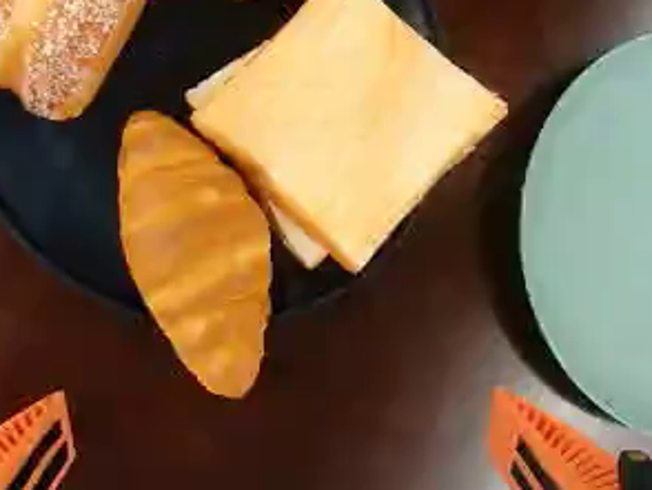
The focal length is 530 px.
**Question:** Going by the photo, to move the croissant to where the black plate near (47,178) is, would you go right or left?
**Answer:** Left.

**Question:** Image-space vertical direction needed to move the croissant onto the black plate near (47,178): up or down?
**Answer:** Up.

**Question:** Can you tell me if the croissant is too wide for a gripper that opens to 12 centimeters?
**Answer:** No.

